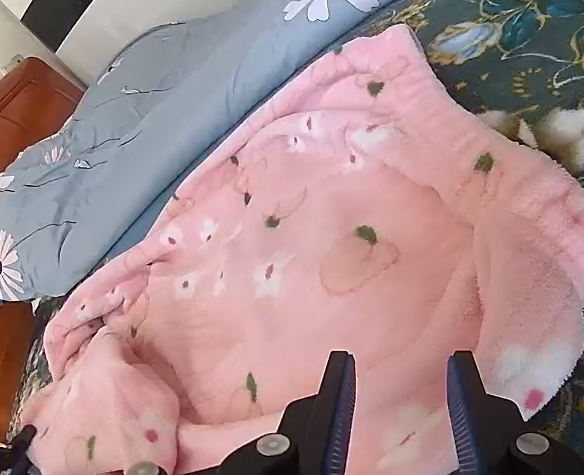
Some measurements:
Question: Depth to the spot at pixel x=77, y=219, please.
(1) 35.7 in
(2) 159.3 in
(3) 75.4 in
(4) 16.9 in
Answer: (1) 35.7 in

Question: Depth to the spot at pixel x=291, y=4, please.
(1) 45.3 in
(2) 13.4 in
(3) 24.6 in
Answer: (3) 24.6 in

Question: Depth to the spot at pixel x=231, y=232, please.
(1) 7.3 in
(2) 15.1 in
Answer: (2) 15.1 in

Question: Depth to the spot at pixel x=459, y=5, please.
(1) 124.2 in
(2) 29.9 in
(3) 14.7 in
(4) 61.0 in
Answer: (3) 14.7 in

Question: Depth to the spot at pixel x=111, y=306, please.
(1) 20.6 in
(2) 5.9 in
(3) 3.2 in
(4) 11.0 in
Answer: (1) 20.6 in

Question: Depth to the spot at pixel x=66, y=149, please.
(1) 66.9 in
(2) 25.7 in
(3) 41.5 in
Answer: (3) 41.5 in

